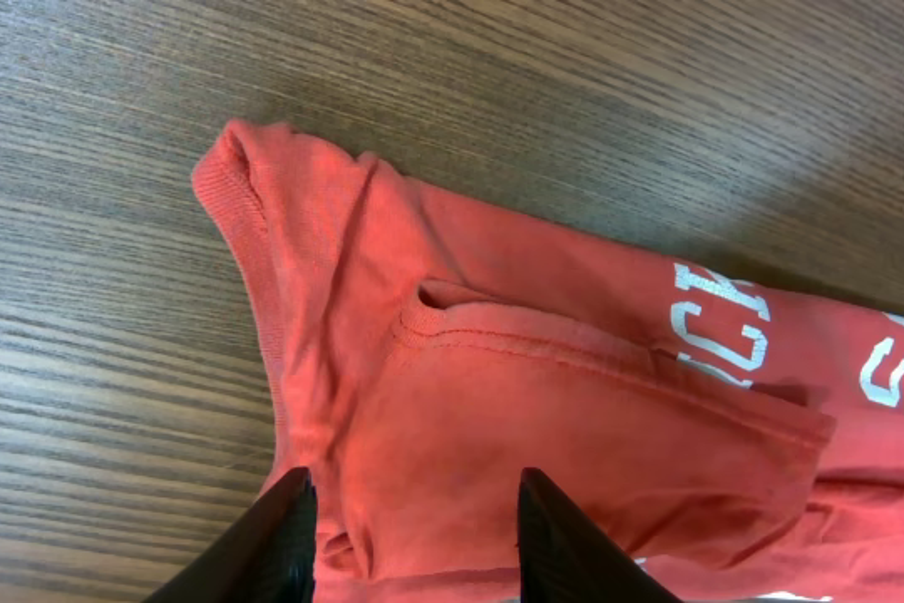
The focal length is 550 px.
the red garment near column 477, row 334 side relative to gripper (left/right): right
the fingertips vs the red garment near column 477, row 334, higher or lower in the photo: lower
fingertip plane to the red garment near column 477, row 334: 3.4 inches
